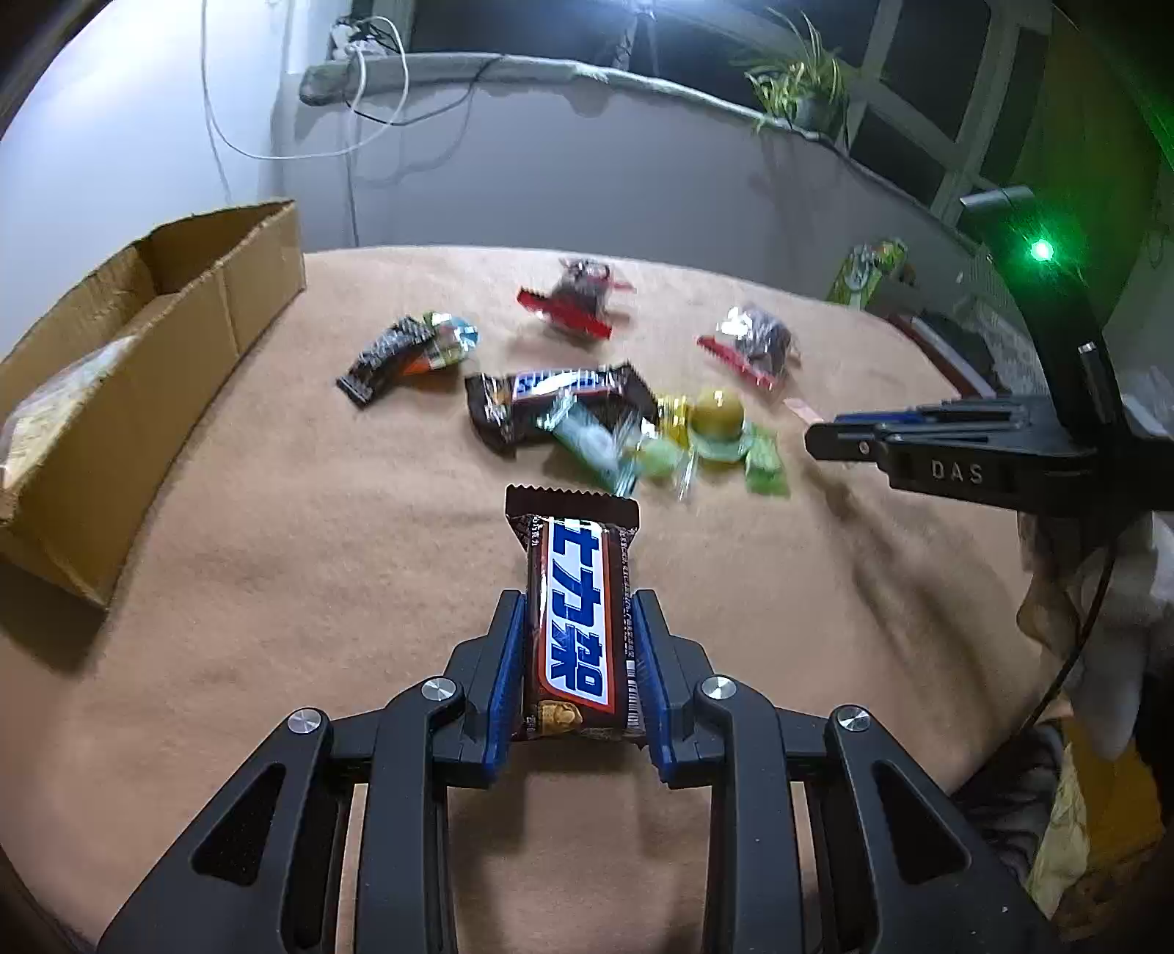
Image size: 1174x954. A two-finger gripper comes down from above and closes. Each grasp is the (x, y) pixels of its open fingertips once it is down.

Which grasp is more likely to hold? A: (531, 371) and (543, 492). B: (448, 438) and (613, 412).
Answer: A

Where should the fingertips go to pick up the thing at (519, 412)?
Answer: [[560, 484], [663, 390]]

